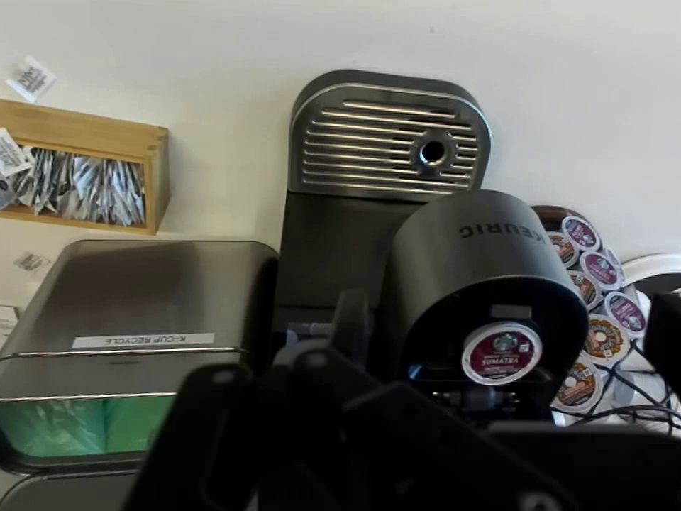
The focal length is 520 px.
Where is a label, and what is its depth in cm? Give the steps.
Location: (156, 339)
Edges: (73, 343), (213, 338)
Size in pixels = √((213 − 73)² + (343 − 338)²) = 140 px
Physical size ≈ 12.2 cm
Depth = focal length × physical size / size in pixels = 520 × 12.2 / 140 = 45.3 cm
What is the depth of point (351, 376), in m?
0.109
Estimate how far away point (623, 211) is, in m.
0.664
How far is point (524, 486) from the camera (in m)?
0.072
